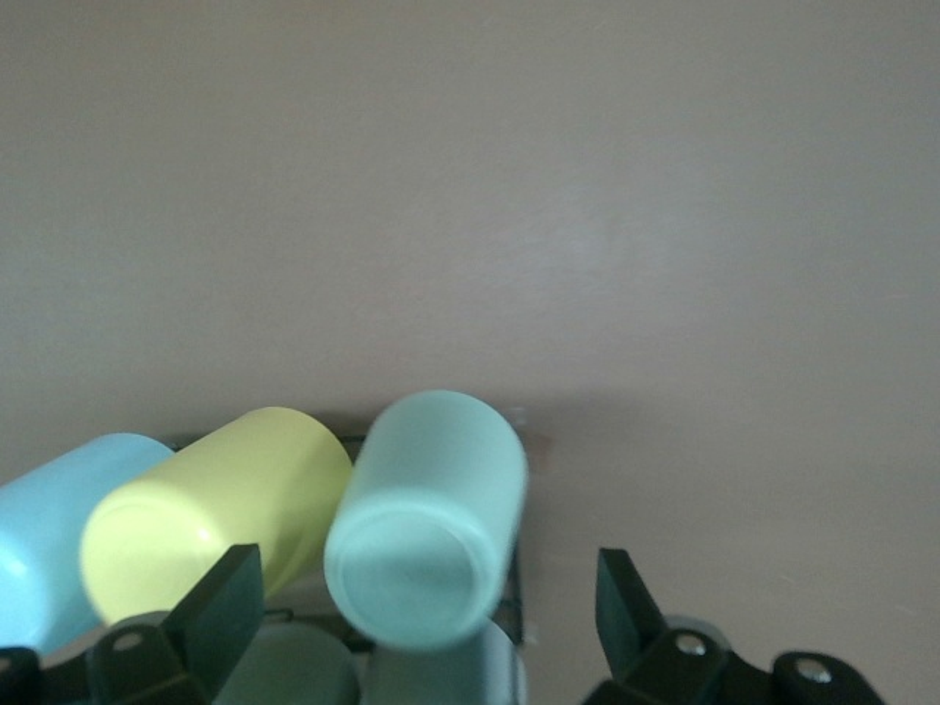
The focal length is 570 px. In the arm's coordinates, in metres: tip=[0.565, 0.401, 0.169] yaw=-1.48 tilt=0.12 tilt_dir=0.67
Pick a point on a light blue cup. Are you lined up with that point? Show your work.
Light blue cup: at (59, 514)
Spot straight below the gripper: (441, 545)
Gap right in the image ≈ -0.139 m
Gap up in the image ≈ 0.003 m
Image right, in the arm's axes = (cos(yaw), sin(yaw)) = (cos(-1.48), sin(-1.48)) = (0.091, -0.996)
Image up, in the arm's axes = (-sin(yaw), cos(yaw)) = (0.996, 0.091)
Move = gap right × image right + gap up × image up = -0.139 × (0.091, -0.996) + 0.003 × (0.996, 0.091) = (-0.010, 0.139) m
New position = tip + move = (0.565, 0.401) + (-0.010, 0.139) = (0.555, 0.540) m
Length of the move = √((-0.010)² + 0.139²) = 0.139 m
Lined up (within 0.02 m)? 0.139 ≥ 0.02, so no
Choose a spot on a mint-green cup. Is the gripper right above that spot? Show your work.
Mint-green cup: at (428, 520)
Spot straight below the gripper: (441, 545)
Gap right in the image ≈ -0.004 m
Gap up in the image ≈ 0.007 m
Image right, in the arm's axes = (cos(yaw), sin(yaw)) = (cos(-1.48), sin(-1.48)) = (0.091, -0.996)
Image up, in the arm's axes = (-sin(yaw), cos(yaw)) = (0.996, 0.091)
Move = gap right × image right + gap up × image up = -0.004 × (0.091, -0.996) + 0.007 × (0.996, 0.091) = (0.007, 0.005) m
New position = tip + move = (0.565, 0.401) + (0.007, 0.005) = (0.572, 0.406) m
Length of the move = √(0.007² + 0.005²) = 0.009 m
Lined up (within 0.02 m)? 0.009 < 0.02, so yes
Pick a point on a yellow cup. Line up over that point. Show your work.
Yellow cup: at (213, 514)
Spot straight below the gripper: (441, 545)
Gap right in the image ≈ -0.075 m
Gap up in the image ≈ 0.008 m
Image right, in the arm's axes = (cos(yaw), sin(yaw)) = (cos(-1.48), sin(-1.48)) = (0.091, -0.996)
Image up, in the arm's axes = (-sin(yaw), cos(yaw)) = (0.996, 0.091)
Move = gap right × image right + gap up × image up = -0.075 × (0.091, -0.996) + 0.008 × (0.996, 0.091) = (0.001, 0.075) m
New position = tip + move = (0.565, 0.401) + (0.001, 0.075) = (0.566, 0.476) m
Length of the move = √(0.001² + 0.075²) = 0.075 m
Lined up before the move (within 0.02 m)? 0.075 ≥ 0.02, so no
